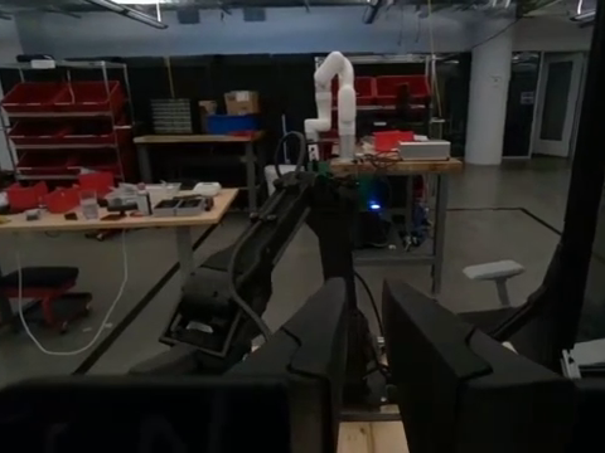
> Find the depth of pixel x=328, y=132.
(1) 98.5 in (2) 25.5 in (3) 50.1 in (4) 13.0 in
(1) 98.5 in
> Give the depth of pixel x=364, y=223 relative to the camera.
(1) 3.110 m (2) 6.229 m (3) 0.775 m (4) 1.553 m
(1) 3.110 m
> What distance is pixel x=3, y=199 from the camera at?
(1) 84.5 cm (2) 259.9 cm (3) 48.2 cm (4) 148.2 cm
(2) 259.9 cm
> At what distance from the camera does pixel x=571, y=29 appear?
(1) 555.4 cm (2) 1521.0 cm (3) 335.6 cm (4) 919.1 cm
(1) 555.4 cm
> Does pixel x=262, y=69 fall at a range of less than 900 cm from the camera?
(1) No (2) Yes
(2) Yes
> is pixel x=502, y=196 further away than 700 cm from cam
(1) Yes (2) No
(2) No
